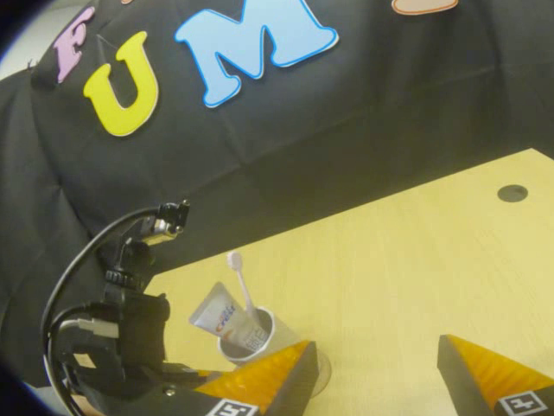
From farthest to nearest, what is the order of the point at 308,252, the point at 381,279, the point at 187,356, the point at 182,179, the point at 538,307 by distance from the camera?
1. the point at 182,179
2. the point at 308,252
3. the point at 187,356
4. the point at 381,279
5. the point at 538,307

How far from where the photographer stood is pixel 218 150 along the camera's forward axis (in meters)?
0.683

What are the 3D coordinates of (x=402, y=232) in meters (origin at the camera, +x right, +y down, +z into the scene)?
(0.196, 0.041, 0.416)

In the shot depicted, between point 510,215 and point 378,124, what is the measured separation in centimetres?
32.1

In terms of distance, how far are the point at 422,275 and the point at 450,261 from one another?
0.142 feet

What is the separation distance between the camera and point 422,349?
0.723 ft

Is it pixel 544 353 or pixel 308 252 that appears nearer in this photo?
pixel 544 353

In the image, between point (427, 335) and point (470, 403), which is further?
point (427, 335)

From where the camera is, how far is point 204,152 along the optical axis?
0.702 m

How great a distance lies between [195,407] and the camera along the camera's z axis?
0.071 m

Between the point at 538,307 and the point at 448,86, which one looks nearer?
the point at 538,307

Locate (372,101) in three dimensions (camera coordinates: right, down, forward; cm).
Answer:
(16.9, -24.0, 50.1)

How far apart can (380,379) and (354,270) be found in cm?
19.8

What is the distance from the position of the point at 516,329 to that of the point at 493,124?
19.10 inches

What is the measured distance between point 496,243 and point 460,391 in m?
0.292

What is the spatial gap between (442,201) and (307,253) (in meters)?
0.263

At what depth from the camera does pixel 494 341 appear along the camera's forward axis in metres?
0.179

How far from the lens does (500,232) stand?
292 millimetres

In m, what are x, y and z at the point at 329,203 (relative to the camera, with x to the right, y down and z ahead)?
(0.120, -0.013, 0.645)

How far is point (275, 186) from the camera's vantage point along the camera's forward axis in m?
0.673

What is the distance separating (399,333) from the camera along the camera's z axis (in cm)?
25.4

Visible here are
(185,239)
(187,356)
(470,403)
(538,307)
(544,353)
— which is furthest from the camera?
(185,239)

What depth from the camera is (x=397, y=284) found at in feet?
1.054
